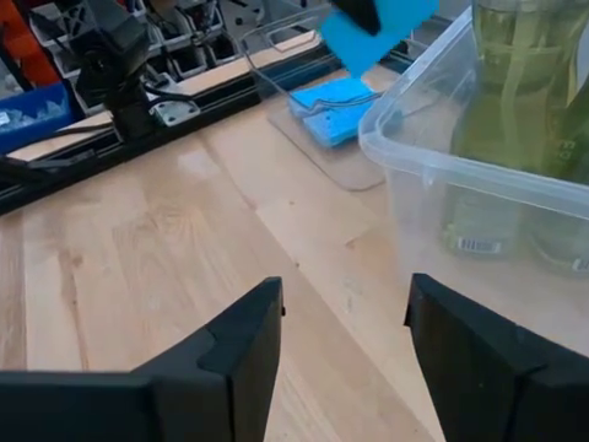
farther one between the point at (x=79, y=193) and the point at (x=509, y=348) ... the point at (x=79, y=193)
farther one between the point at (x=349, y=264) and the point at (x=351, y=82) ... the point at (x=351, y=82)
farther one between the point at (x=566, y=314) and the point at (x=172, y=55) ... the point at (x=172, y=55)
depth at the point at (x=545, y=182) ... 16.8 cm
